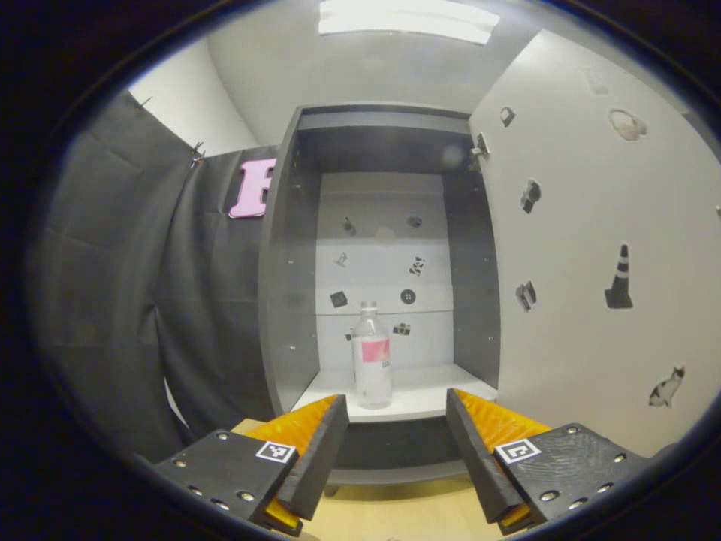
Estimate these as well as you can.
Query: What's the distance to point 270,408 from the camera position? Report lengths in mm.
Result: 740
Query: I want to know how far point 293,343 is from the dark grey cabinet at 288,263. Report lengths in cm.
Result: 16.8
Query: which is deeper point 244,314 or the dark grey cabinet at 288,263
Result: point 244,314
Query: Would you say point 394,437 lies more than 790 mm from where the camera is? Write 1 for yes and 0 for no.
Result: 0
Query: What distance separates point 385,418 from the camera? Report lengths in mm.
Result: 319
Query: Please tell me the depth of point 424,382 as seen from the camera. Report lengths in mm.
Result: 467
